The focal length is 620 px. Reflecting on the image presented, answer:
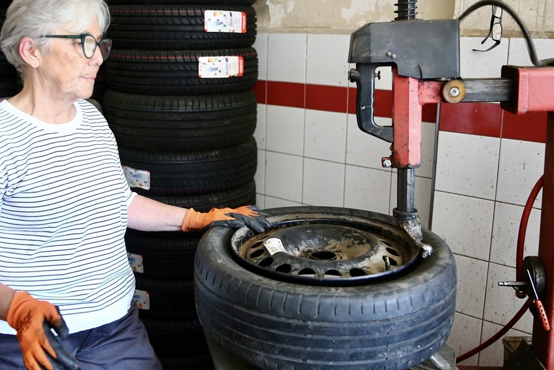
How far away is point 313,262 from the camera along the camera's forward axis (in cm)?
149

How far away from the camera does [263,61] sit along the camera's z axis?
3137 millimetres

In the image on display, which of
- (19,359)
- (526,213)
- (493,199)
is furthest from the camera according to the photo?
(493,199)

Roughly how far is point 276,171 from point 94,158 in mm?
1545

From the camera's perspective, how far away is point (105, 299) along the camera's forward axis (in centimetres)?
177

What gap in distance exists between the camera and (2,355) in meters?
1.64

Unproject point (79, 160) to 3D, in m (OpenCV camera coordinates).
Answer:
(-0.56, -0.07, 1.71)

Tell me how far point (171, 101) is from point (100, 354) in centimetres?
122

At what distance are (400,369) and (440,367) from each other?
0.17 m

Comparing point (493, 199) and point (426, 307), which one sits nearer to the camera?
point (426, 307)

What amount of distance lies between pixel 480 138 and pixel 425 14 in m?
0.57

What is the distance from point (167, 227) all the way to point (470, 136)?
126 centimetres

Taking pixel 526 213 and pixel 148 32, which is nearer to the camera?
pixel 526 213

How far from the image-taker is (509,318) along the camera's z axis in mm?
2530

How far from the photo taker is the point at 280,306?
1311 mm

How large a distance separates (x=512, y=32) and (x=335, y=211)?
1011 mm

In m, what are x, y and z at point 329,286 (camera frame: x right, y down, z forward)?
(0.12, 0.23, 1.41)

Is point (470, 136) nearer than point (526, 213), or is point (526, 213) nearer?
point (526, 213)

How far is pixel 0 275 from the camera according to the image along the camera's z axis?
162 centimetres

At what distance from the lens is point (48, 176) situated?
1.62 meters

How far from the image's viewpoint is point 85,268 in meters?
1.72

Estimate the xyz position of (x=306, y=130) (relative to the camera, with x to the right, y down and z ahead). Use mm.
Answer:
(144, -269, 3026)

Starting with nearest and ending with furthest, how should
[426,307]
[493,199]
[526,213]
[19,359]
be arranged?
[426,307] → [19,359] → [526,213] → [493,199]
